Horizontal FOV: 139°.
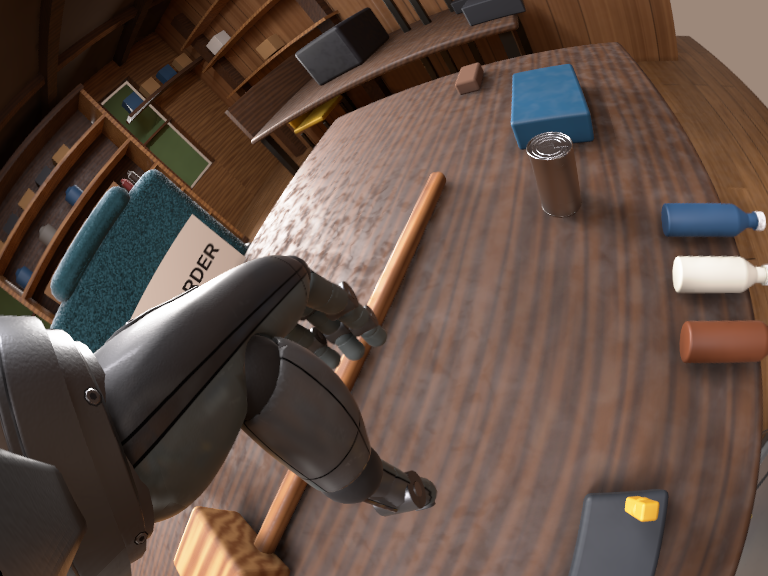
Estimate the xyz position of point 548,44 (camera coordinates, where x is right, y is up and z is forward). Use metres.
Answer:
(1.428, 2.113, 1.906)

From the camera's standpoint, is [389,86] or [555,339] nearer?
[555,339]

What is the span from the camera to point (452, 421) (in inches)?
16.18

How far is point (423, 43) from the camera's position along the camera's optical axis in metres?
1.407

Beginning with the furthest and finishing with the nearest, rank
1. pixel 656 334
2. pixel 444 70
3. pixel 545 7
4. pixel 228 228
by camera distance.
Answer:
pixel 228 228, pixel 444 70, pixel 545 7, pixel 656 334

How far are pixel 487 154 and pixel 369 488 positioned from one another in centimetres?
74.8

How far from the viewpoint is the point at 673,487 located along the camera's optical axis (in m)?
0.200

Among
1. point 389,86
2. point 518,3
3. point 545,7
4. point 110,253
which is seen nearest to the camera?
point 110,253

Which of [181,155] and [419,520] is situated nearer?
[419,520]

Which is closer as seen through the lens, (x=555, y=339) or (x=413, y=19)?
(x=555, y=339)

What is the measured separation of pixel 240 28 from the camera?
7.321 ft

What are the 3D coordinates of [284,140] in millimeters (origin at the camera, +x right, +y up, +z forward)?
(-1360, 2016, 3857)

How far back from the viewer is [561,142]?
403 millimetres

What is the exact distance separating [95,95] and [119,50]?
61.0 centimetres

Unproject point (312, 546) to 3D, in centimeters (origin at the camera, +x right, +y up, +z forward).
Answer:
(-11.8, -42.7, 39.1)

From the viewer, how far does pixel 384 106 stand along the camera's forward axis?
1228mm

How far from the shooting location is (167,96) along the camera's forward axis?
9.490 ft

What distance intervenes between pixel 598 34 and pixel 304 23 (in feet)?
9.134

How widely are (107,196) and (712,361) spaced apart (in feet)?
4.729

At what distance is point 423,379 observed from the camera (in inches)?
18.61

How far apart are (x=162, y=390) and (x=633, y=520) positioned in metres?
0.395

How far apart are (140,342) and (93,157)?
3774mm

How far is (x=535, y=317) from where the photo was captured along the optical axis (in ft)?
1.399
